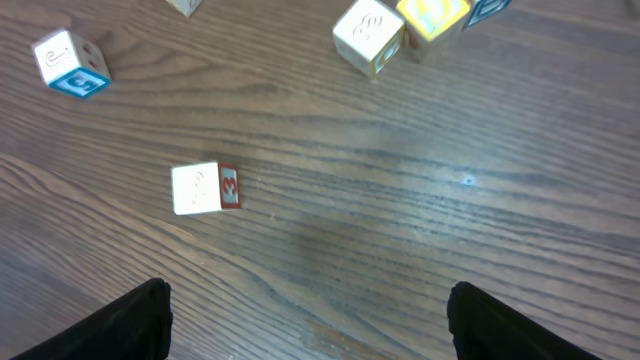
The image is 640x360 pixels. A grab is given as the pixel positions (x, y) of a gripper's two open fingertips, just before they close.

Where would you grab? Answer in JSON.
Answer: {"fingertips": [[92, 119], [93, 20]]}

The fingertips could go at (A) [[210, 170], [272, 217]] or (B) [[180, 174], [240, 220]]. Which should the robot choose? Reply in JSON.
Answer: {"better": "B", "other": "finger_hits_object"}

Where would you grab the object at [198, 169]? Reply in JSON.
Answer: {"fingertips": [[210, 135], [216, 246]]}

